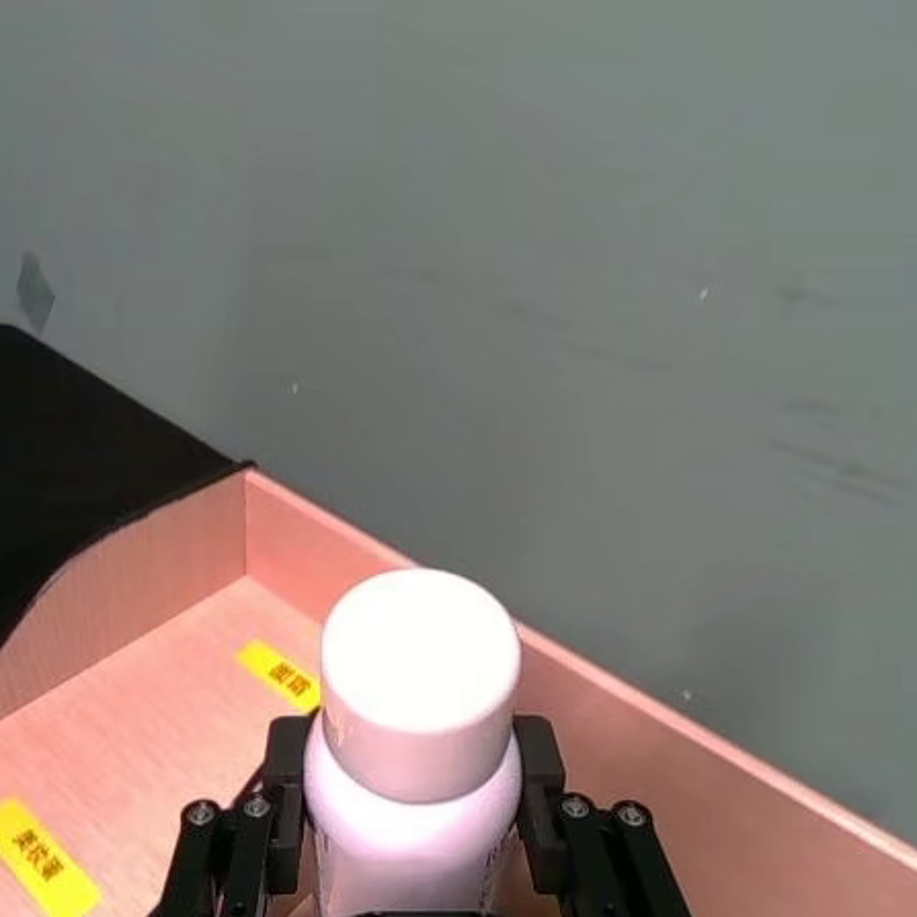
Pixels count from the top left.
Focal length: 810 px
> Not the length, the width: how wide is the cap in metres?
Around 0.030 meters, I'd say.
